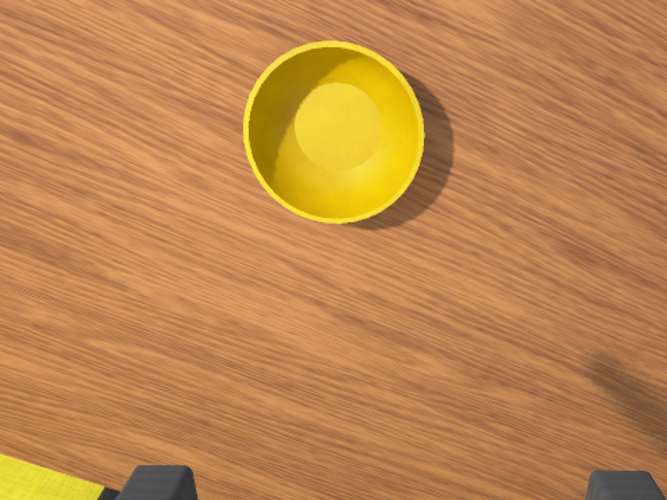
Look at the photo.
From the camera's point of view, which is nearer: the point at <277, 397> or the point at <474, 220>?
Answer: point at <474, 220>
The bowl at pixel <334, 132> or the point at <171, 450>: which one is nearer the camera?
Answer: bowl at pixel <334, 132>
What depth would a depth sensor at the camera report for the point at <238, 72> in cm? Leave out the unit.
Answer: 31.2
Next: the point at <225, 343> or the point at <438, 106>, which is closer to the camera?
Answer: point at <438, 106>
